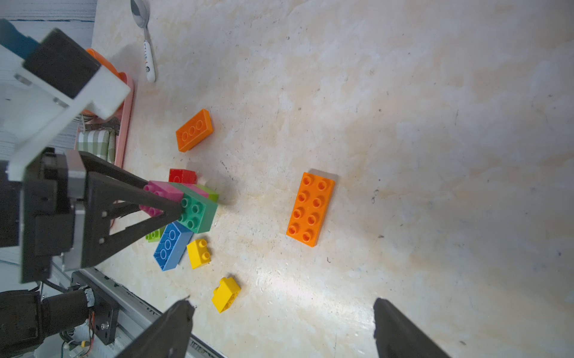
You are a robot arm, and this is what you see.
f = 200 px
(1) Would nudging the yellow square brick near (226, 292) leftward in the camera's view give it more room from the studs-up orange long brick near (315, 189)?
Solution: yes
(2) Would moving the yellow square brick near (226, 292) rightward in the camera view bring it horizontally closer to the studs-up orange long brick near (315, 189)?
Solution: yes
